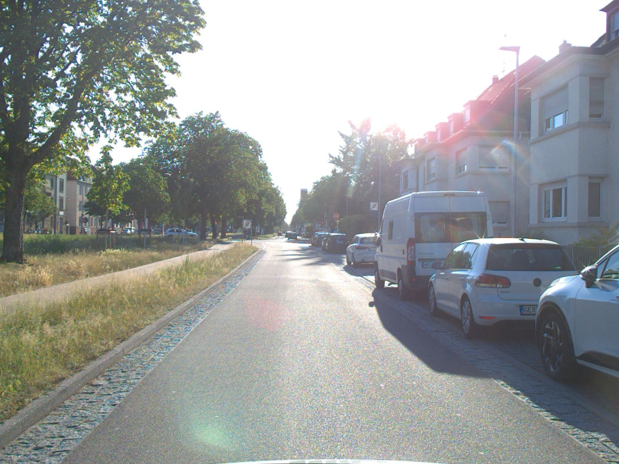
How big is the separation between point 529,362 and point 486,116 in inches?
1217

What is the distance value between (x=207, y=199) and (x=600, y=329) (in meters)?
53.0

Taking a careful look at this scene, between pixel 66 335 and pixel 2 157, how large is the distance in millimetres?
11277

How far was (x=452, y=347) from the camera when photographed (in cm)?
828

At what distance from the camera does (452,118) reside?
140ft

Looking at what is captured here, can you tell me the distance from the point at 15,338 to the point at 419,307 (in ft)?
27.2

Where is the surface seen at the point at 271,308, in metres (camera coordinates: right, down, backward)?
(-0.73, 1.41, -12.06)

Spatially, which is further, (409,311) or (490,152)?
(490,152)

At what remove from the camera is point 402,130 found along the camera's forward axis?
6852 cm

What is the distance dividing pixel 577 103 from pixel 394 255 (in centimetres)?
913

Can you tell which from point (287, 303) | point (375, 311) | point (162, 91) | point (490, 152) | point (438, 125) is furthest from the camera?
point (438, 125)

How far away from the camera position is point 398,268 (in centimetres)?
1551

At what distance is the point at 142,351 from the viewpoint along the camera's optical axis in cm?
787

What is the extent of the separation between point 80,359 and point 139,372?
2.44 feet

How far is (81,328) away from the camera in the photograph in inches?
319

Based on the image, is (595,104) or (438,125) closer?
(595,104)

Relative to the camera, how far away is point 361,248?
27727mm

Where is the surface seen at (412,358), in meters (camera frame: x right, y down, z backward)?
(1.23, 1.44, -7.47)

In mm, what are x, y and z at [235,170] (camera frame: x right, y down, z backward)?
(-7097, -5632, -59943)

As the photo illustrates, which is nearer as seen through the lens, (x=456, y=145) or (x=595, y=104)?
(x=595, y=104)

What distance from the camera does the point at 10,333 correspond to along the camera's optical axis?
698 centimetres

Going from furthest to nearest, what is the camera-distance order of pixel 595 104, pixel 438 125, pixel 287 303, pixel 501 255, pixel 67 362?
pixel 438 125 > pixel 595 104 > pixel 287 303 > pixel 501 255 > pixel 67 362

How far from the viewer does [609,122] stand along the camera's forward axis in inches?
791
